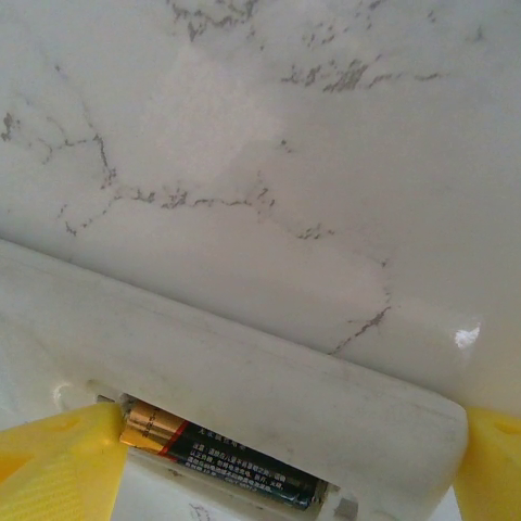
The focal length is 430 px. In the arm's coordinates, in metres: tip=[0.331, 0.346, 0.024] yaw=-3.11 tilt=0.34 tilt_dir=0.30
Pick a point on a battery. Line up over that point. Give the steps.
Battery: pixel (152, 429)
Spot straight below the gripper: (286, 428)
Offset right in the picture ≈ -0.026 m
Offset up in the picture ≈ 0.002 m
Picture right, in the arm's axes = (cos(yaw), sin(yaw)) = (cos(-3.11), sin(-3.11)) = (-1.000, -0.032)
Picture up, in the arm's axes = (-sin(yaw), cos(yaw)) = (0.032, -1.000)
Move = offset right · picture right + offset up · picture up = -0.026 · (-1.000, -0.032) + 0.002 · (0.032, -1.000) = (0.026, -0.001) m
New position = tip + move = (0.331, 0.346) + (0.026, -0.001) = (0.357, 0.345) m
Length of the move = √(0.026² + (-0.001)²) = 0.026 m
Lined up already (within 0.02 m)? 0.026 ≥ 0.02, so no
